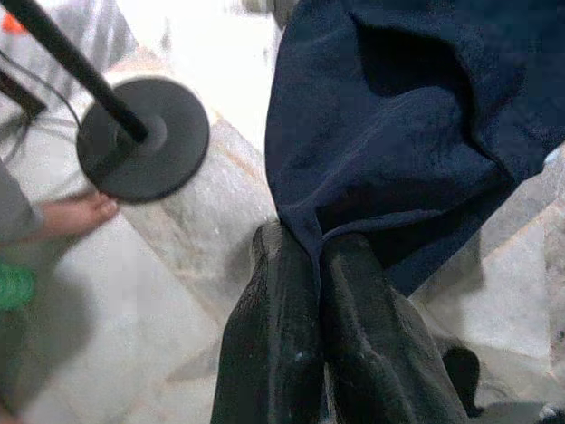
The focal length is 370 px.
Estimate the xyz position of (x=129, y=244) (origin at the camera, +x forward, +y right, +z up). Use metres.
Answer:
(0.724, -0.298, -0.063)

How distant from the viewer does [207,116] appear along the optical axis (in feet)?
2.523

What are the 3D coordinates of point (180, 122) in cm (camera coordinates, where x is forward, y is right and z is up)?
(75.6, -20.8, 18.3)

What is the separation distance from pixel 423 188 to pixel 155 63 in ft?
2.777

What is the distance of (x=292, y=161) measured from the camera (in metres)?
0.103

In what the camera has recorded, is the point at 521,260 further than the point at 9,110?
No

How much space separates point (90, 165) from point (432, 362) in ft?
2.650

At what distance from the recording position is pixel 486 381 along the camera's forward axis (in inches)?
25.01

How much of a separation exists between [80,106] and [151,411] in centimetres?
63.3

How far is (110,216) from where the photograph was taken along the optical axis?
0.733 meters

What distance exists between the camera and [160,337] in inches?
26.86

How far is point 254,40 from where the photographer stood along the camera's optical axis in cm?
81.7

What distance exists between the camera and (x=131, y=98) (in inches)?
30.26

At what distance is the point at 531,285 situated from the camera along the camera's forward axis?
66.4cm

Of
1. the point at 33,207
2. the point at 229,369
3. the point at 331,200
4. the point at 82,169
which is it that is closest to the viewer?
the point at 229,369

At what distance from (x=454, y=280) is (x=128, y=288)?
613 millimetres

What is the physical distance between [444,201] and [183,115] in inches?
28.81

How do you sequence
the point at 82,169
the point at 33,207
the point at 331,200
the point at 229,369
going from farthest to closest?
the point at 82,169
the point at 33,207
the point at 331,200
the point at 229,369

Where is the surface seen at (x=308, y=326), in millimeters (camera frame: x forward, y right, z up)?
(61, 4, -19)

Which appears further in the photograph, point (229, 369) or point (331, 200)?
point (331, 200)

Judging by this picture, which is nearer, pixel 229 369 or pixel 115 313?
pixel 229 369

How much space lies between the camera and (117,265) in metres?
0.715

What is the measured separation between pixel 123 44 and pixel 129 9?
9.4 cm
